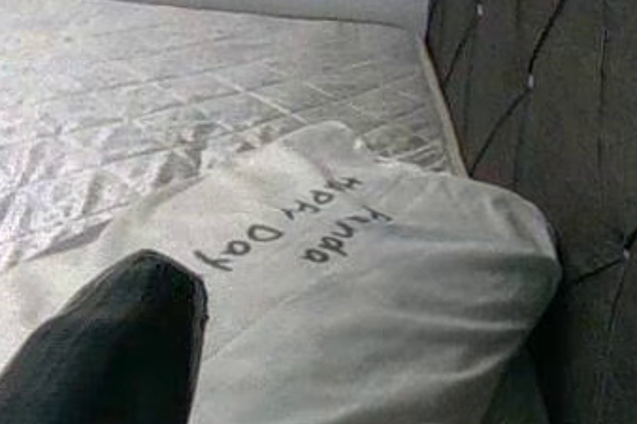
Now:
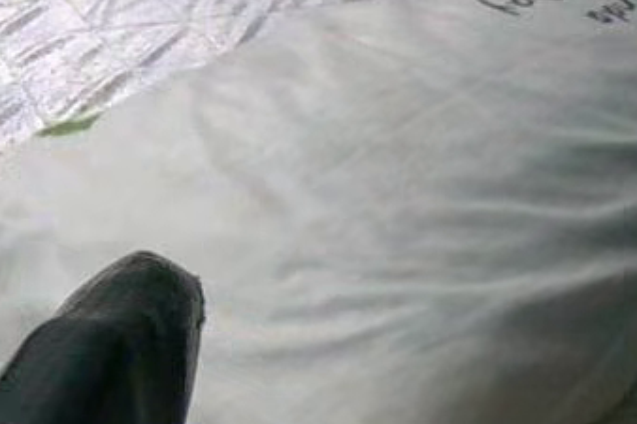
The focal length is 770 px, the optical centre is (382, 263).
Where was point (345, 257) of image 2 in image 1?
out of view
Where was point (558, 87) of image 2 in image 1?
[268, 365]
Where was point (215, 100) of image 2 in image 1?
out of view
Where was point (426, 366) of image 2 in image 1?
out of view
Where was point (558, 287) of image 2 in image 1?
out of view
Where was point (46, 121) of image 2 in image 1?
out of view
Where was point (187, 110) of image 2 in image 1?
out of view
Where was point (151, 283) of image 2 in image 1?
on the gripper
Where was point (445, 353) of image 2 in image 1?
out of view
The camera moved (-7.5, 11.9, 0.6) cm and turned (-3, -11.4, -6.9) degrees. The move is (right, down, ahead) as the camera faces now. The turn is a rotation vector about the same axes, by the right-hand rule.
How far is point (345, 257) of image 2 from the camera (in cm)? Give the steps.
Same point in image 1: out of view, so can't triangulate
Depth by eye ≈ 29.6 cm
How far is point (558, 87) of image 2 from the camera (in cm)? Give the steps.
Same point in image 1: (268, 365)
Lens distortion: small
Corrected for the turn = (268, 365) rotated by (3, 11.4, 6.9) degrees = (413, 318)
Shift in y = 318 - 87 = 231 px
Pixels from centre = 318 - 263 = 55 px
Depth = (focal length × move down - pixels from centre × move ahead) / shift = (770 × 11.9 - 55 × 0.6) / 231 = (9163 - 33) / 231 = 9130 / 231 = 39.5 cm
